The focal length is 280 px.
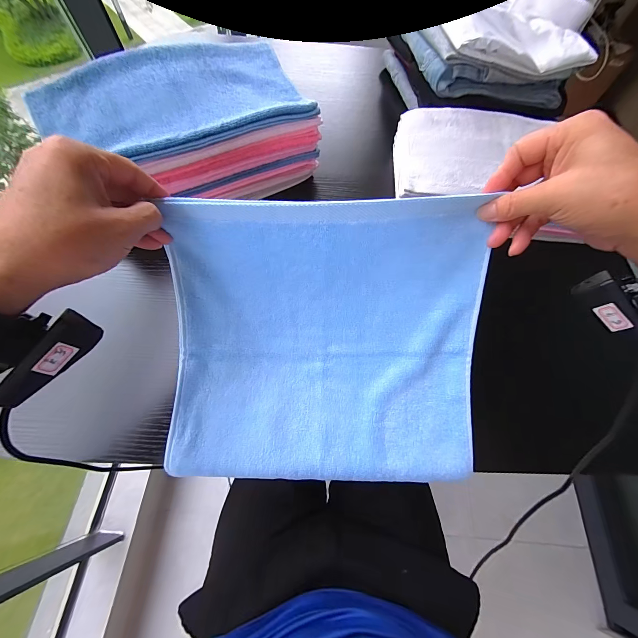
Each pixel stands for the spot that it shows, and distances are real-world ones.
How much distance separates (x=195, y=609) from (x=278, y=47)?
1055 mm

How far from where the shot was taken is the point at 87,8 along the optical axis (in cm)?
54.5

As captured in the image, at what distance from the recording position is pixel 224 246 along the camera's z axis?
11.67 inches

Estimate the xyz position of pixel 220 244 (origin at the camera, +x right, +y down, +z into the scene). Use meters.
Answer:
(-0.103, -0.077, 0.295)

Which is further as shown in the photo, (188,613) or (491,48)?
(491,48)

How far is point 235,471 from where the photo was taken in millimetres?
302

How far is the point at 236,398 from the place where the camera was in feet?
1.082

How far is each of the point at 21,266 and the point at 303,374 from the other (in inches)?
9.98

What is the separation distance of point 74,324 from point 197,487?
3.254 ft

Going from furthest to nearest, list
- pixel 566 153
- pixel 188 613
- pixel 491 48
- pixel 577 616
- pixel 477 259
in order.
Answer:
pixel 577 616, pixel 491 48, pixel 188 613, pixel 477 259, pixel 566 153

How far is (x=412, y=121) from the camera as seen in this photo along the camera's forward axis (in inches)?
18.02

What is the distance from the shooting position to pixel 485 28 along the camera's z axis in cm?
42.5

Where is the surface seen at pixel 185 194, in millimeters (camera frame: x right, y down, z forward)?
(-190, -176, 402)

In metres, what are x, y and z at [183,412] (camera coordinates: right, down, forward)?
(-0.150, 0.104, 0.315)

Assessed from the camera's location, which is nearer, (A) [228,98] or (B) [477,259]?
(B) [477,259]

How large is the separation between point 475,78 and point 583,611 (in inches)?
55.79

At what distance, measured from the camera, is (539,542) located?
917 millimetres

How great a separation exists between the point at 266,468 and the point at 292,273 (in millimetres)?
212

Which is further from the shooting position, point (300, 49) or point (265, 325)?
point (300, 49)

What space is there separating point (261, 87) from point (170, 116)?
136 mm

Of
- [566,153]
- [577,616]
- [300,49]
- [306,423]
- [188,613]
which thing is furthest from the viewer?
[577,616]

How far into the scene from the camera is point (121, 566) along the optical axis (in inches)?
28.55

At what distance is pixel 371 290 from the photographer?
32.1 cm
